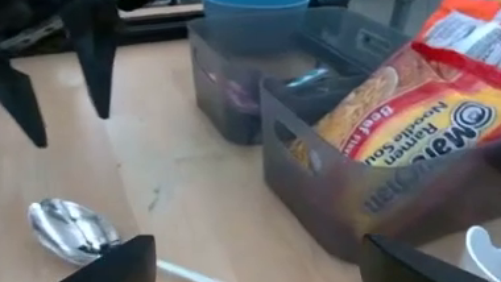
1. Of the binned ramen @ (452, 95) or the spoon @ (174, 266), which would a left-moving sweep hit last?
the spoon
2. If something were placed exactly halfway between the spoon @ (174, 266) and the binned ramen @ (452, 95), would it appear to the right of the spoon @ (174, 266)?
yes
